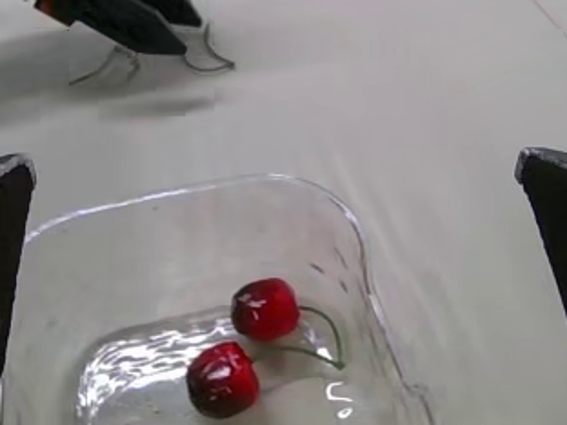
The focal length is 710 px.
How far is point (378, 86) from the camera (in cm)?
43.5
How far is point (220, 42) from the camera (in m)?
0.480
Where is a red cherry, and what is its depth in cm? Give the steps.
Position in the image: (220, 378)
Edge pixels: (209, 349), (233, 414)
Size in the image = sqrt((233 - 209)^2 + (414 - 349)^2) = 69 px
Real size ≈ 2.8 cm
Depth = focal length * real size / size in the image = 710 * 2.8 / 69 = 28.8 cm
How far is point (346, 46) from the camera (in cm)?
46.4
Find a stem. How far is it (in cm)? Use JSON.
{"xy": [313, 311], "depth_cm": 33.2}
